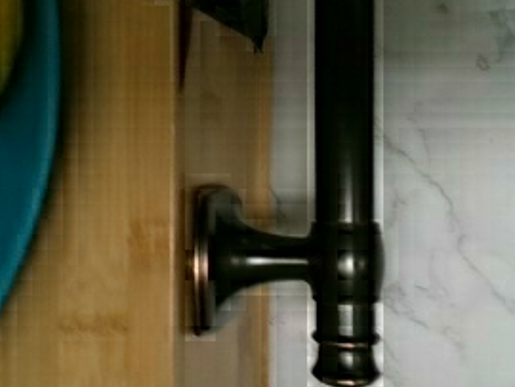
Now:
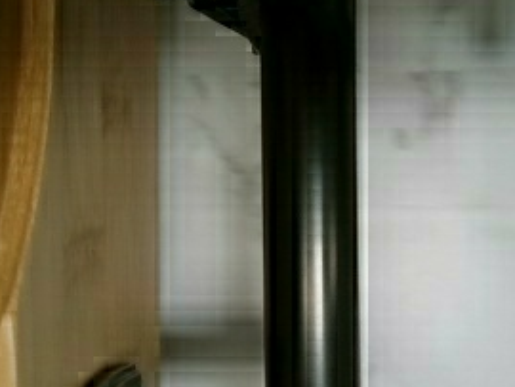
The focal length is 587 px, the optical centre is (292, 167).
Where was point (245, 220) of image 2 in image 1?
hidden
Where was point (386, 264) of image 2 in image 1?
[471, 160]
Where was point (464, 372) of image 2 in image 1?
out of view
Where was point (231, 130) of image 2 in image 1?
hidden
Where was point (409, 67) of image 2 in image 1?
[487, 8]
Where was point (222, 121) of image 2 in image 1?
hidden
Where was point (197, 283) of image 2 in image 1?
hidden
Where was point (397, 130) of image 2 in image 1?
[478, 56]
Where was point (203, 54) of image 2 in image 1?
hidden
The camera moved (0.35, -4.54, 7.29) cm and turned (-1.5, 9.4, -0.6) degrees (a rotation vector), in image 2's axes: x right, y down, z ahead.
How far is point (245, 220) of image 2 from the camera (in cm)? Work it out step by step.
In image 1: hidden, so can't triangulate
Depth by eye ≈ 21.6 cm
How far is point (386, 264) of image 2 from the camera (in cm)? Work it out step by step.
In image 1: (471, 160)
Lens distortion: small
Corrected for the turn = (471, 160) rotated by (1.5, -9.4, 0.6) degrees = (370, 146)
Shift in y = 146 - 264 = -118 px
Pixels from centre = 146 - 167 = -21 px
Depth = (focal length * move down - pixels from centre * move ahead) / shift = (587 * (-4.54) - (-21) * 7.29) / (-118) = (-2664.98 - (-153.09)) / (-118) = -2511.89 / (-118) = 21.3 cm
